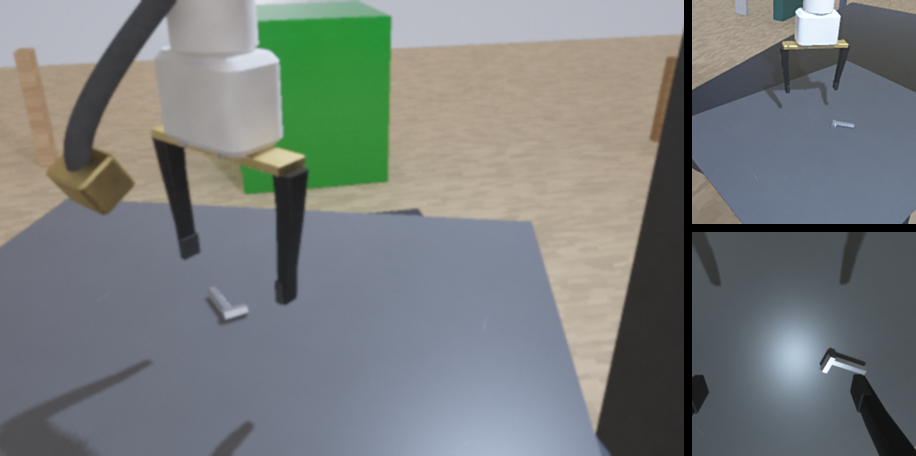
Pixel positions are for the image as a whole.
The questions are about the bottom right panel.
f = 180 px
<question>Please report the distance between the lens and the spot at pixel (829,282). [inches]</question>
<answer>5.7 inches</answer>
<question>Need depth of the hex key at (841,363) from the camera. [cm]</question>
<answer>17.7 centimeters</answer>
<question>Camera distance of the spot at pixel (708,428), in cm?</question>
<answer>23.0 centimeters</answer>
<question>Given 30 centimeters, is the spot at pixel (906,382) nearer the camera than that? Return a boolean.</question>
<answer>true</answer>
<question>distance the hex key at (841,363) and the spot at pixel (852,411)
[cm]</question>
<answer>8.6 centimeters</answer>
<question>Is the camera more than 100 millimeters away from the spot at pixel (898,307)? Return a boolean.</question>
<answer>true</answer>
